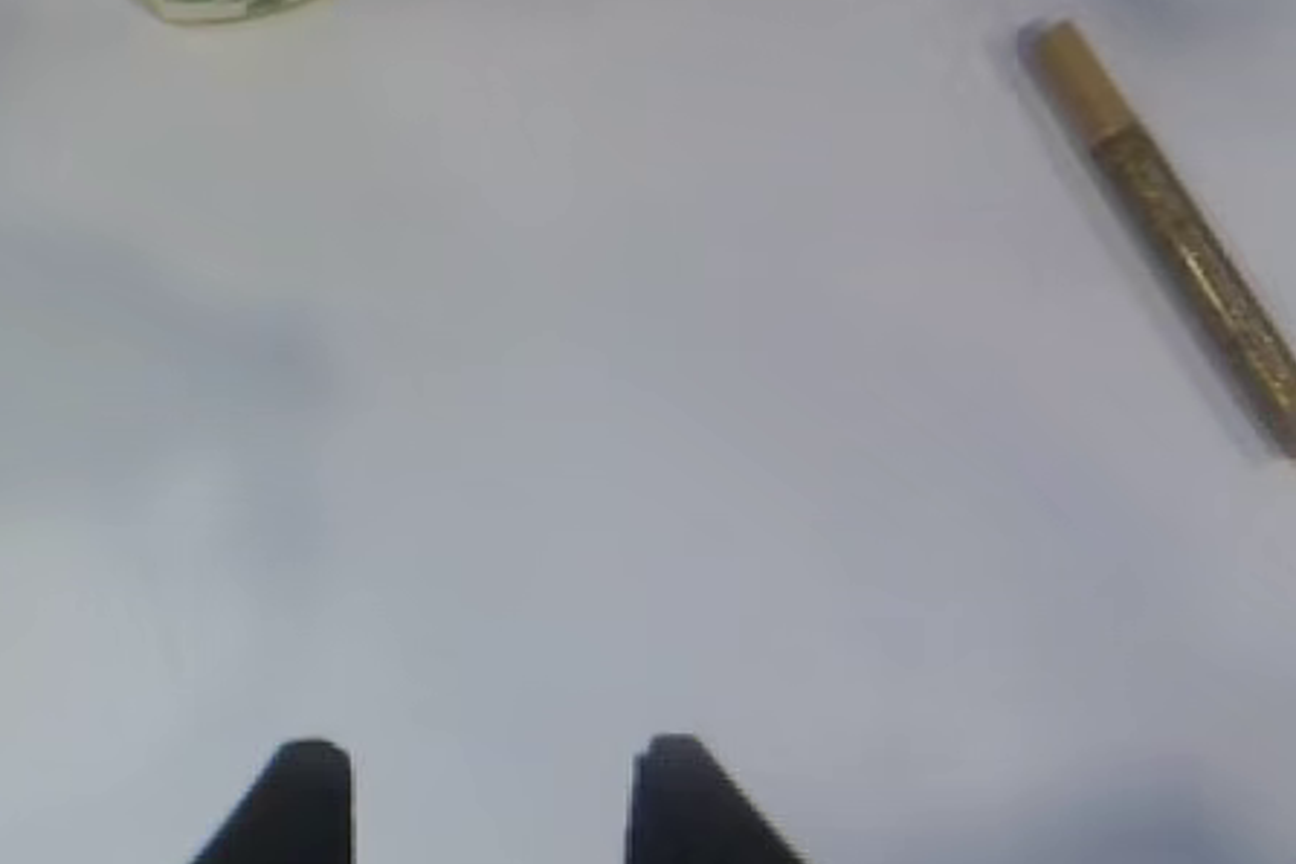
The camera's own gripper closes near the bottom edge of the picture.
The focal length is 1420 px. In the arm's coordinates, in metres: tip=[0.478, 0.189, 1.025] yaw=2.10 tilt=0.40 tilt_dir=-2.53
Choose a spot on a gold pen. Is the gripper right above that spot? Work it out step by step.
Gold pen: pixel (1152, 198)
Spot straight below the gripper: (510, 613)
Error right in the image ~ 0.163 m
Error up in the image ~ 0.109 m
Image right, in the arm's axes = (cos(yaw), sin(yaw)) = (cos(2.10), sin(2.10)) = (-0.505, 0.863)
Image up, in the arm's axes = (-sin(yaw), cos(yaw)) = (-0.863, -0.505)
Move = error right * image right + error up * image up = 0.163 * (-0.505, 0.863) + 0.109 * (-0.863, -0.505) = (-0.176, 0.086) m
Target = tip + move = (0.478, 0.189) + (-0.176, 0.086) = (0.302, 0.275) m
Distance to move = sqrt((-0.176)**2 + 0.086**2) = 0.196 m
Lined up (within 0.02 m)? 0.196 >= 0.02, so no
